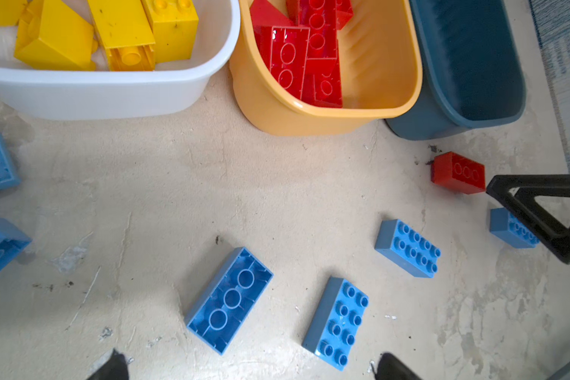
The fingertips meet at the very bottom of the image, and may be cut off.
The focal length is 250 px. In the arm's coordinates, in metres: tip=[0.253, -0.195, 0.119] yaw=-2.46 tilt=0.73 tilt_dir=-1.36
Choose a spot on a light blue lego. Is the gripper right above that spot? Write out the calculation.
Light blue lego: pixel (214, 318)
Where the gripper would land: (209, 321)
Offset right in the picture ≈ 0.004 m
Offset up in the picture ≈ 0.000 m
Picture right, in the arm's axes = (cos(yaw), sin(yaw)) = (cos(-2.46), sin(-2.46)) = (-0.777, -0.630)
Picture up, in the arm's axes = (-sin(yaw), cos(yaw)) = (0.630, -0.777)
Move = offset right × picture right + offset up × picture up = 0.004 × (-0.777, -0.630) + 0.000 × (0.630, -0.777) = (-0.003, -0.003) m
Target = tip + move = (0.253, -0.195) + (-0.003, -0.003) = (0.250, -0.198) m
Length of the move = √((-0.003)² + (-0.003)²) = 0.004 m
Lined up (within 0.02 m)? 0.004 < 0.02, so yes
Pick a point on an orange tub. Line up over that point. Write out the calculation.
Orange tub: pixel (381, 63)
Where the gripper would land: (209, 321)
Offset right in the picture ≈ 0.156 m
Offset up in the picture ≈ 0.213 m
Picture right, in the arm's axes = (cos(yaw), sin(yaw)) = (cos(-2.46), sin(-2.46)) = (-0.777, -0.630)
Picture up, in the arm's axes = (-sin(yaw), cos(yaw)) = (0.630, -0.777)
Move = offset right × picture right + offset up × picture up = 0.156 × (-0.777, -0.630) + 0.213 × (0.630, -0.777) = (0.013, -0.264) m
Target = tip + move = (0.253, -0.195) + (0.013, -0.264) = (0.266, -0.459) m
Length of the move = √(0.013² + (-0.264)²) = 0.264 m
Lined up before moving (within 0.02 m)? 0.264 ≥ 0.02, so no
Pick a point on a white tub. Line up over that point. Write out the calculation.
White tub: pixel (169, 92)
Where the gripper would land: (209, 321)
Offset right in the picture ≈ -0.033 m
Offset up in the picture ≈ 0.129 m
Picture right, in the arm's axes = (cos(yaw), sin(yaw)) = (cos(-2.46), sin(-2.46)) = (-0.777, -0.630)
Picture up, in the arm's axes = (-sin(yaw), cos(yaw)) = (0.630, -0.777)
Move = offset right × picture right + offset up × picture up = -0.033 × (-0.777, -0.630) + 0.129 × (0.630, -0.777) = (0.107, -0.079) m
Target = tip + move = (0.253, -0.195) + (0.107, -0.079) = (0.360, -0.274) m
Length of the move = √(0.107² + (-0.079)²) = 0.133 m
Lined up before moving (within 0.02 m)? 0.133 ≥ 0.02, so no
